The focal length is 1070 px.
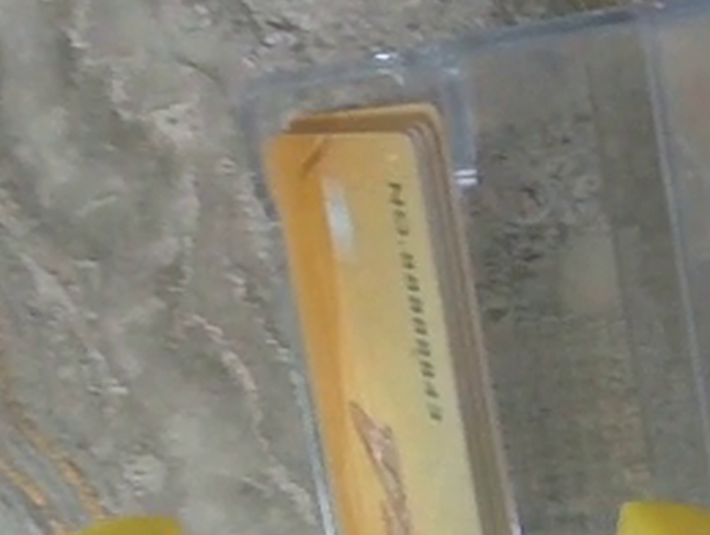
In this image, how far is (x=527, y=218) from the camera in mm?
152

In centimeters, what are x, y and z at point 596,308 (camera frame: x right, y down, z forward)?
(3.4, 0.6, 15.3)

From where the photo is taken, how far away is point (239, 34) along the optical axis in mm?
152

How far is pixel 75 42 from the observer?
15.5cm

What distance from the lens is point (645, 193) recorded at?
0.149 m

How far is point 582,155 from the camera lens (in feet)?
0.490

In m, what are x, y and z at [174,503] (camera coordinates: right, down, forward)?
(-0.027, 0.035, 0.167)

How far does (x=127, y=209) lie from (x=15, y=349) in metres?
0.028

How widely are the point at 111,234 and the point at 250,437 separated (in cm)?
3.7

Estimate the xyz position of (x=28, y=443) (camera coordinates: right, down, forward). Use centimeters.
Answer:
(-5.0, 2.6, 16.8)

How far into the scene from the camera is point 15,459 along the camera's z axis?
0.169 meters

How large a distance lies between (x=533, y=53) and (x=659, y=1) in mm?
19

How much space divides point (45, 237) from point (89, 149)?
0.049ft

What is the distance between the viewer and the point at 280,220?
0.156m

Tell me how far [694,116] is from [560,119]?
1.9 centimetres

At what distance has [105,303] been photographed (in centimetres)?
16.2

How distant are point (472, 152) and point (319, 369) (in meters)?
0.038

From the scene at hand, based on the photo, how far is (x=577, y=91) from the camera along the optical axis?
14.8cm
